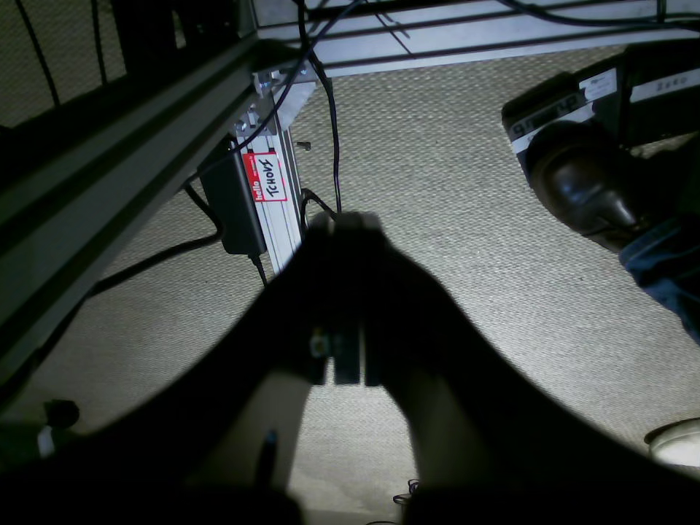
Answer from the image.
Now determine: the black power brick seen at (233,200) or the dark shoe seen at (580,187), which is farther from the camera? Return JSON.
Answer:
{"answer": "black power brick"}
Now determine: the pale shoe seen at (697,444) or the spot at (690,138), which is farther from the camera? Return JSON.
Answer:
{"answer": "pale shoe seen at (697,444)"}
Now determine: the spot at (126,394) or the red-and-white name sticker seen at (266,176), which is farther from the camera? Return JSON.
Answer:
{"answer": "spot at (126,394)"}
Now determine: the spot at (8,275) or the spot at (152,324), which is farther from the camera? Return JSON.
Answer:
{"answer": "spot at (152,324)"}
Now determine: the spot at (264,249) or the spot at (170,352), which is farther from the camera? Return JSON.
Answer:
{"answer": "spot at (170,352)"}
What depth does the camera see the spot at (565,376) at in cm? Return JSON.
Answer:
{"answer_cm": 83.3}
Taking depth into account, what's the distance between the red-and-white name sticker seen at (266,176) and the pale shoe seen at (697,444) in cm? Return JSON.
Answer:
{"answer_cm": 111.0}
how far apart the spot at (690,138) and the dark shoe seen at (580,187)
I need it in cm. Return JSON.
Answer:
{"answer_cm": 19.3}
